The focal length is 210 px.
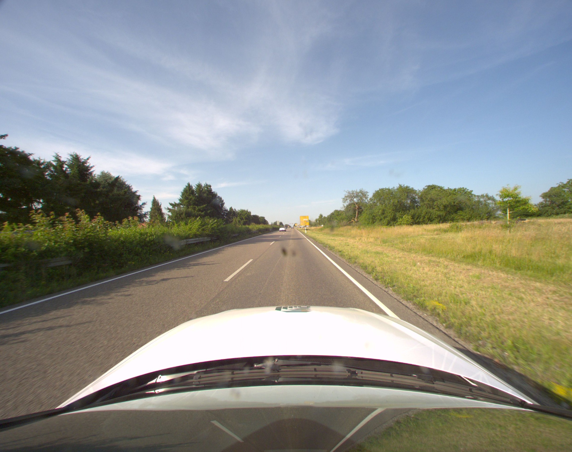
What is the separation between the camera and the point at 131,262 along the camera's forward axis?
26.3 feet

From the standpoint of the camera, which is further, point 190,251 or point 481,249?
point 190,251

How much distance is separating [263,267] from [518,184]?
20.6 meters

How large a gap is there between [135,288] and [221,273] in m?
2.29

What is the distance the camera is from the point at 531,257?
6.68 meters

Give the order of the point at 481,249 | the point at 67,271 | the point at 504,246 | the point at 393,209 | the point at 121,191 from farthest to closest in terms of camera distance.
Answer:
the point at 393,209, the point at 121,191, the point at 504,246, the point at 481,249, the point at 67,271

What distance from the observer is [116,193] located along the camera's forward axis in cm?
3456

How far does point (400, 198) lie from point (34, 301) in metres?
44.8

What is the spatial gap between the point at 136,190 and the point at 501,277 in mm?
51025

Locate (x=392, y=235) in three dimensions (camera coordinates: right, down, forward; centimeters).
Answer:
(954, 102, 1994)

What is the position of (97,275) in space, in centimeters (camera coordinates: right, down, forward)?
(-598, 156, 663)

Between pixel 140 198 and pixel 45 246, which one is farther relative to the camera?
pixel 140 198

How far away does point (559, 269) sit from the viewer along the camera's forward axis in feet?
18.6

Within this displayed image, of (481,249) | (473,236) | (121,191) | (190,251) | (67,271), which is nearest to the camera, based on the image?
(67,271)

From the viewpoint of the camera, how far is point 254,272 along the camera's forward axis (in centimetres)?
703

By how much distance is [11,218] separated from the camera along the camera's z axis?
20.0 meters

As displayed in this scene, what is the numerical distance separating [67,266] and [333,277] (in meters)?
7.81

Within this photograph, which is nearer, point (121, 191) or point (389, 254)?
point (389, 254)

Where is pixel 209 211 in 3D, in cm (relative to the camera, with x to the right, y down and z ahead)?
(-2220, -364, 5878)

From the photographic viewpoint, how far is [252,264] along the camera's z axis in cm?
851

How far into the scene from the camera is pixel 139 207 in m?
40.9

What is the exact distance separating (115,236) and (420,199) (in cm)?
5245

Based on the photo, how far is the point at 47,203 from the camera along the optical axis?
23.9 m
